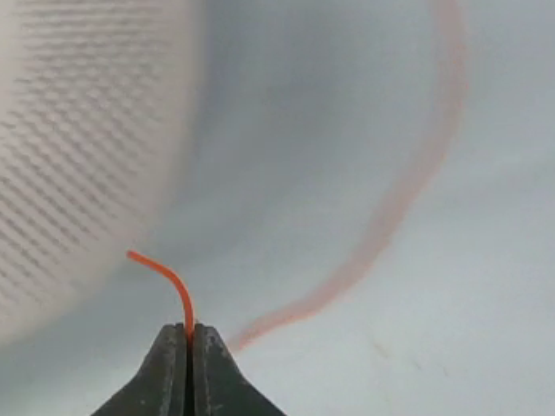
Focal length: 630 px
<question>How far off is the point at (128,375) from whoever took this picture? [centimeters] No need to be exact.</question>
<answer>27 centimeters</answer>
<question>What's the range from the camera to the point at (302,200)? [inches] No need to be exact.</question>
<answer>11 inches</answer>
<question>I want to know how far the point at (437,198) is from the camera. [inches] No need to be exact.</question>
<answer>12 inches</answer>
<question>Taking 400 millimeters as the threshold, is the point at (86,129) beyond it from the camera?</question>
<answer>no</answer>
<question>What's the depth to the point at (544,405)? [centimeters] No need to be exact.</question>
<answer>32 centimeters</answer>
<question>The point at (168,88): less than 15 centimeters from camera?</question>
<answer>no</answer>
